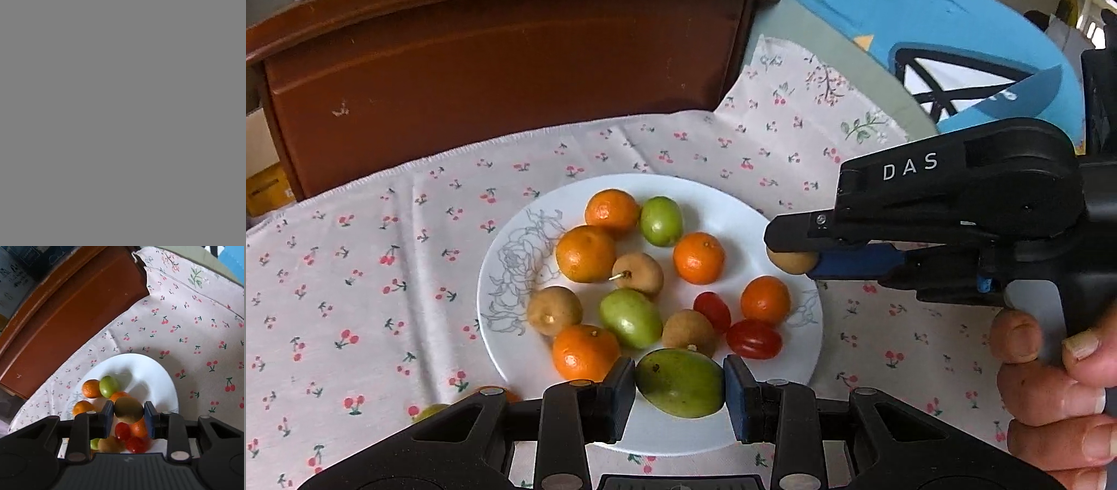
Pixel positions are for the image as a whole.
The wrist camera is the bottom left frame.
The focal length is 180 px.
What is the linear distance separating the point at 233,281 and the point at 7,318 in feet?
1.322

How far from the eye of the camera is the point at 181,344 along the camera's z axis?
9.54 inches

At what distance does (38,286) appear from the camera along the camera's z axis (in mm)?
260

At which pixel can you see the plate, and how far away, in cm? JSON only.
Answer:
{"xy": [154, 375], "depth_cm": 23.1}

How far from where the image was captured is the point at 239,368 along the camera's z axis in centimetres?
17.2

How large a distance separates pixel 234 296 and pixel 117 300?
0.247m

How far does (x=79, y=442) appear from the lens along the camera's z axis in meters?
0.067

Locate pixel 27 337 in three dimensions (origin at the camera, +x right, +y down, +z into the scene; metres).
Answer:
(-0.199, -0.063, 0.327)

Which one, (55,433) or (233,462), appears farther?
(55,433)

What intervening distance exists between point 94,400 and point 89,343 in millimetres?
146

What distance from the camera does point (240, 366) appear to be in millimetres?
173

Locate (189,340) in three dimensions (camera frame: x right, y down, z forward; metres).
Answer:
(0.097, -0.040, 0.238)

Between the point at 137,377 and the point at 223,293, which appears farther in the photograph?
the point at 137,377

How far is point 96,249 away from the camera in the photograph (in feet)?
0.806

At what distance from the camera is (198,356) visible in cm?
21.7

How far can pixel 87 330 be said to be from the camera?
1.201ft

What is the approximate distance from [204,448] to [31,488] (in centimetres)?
7.3

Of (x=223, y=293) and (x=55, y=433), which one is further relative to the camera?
(x=223, y=293)

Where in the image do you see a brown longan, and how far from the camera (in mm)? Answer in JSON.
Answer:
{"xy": [128, 409], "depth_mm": 139}
